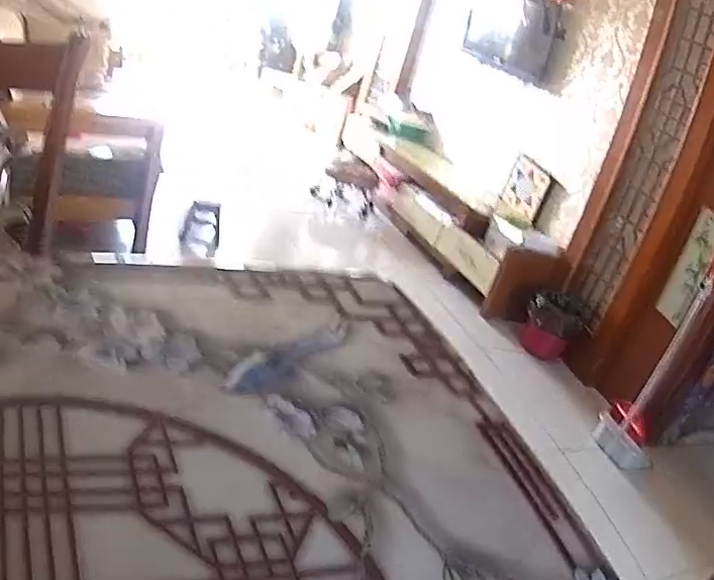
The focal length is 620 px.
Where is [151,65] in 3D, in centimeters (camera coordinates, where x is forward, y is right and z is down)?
(465.8, -152.0, -189.2)

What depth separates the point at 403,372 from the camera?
0.625 m

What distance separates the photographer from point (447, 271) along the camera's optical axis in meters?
3.122

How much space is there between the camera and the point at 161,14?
4.490 metres

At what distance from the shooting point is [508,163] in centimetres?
328.9

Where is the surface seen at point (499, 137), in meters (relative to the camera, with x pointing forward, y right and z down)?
(3.366, 0.821, -0.862)

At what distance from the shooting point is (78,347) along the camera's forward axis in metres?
0.486

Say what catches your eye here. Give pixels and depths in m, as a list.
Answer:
- patterned tabletop [186, 381]: 0.493 m

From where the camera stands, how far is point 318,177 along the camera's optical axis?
369.6 cm

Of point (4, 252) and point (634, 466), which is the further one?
point (634, 466)

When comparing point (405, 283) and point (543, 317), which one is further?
point (405, 283)

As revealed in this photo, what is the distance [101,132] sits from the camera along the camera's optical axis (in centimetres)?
194.9

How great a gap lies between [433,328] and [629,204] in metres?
2.150

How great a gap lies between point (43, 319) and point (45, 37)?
3.083m

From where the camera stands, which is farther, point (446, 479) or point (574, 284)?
point (574, 284)

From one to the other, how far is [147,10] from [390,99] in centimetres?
203.6

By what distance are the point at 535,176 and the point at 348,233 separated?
1.019 meters

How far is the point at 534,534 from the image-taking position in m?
0.476
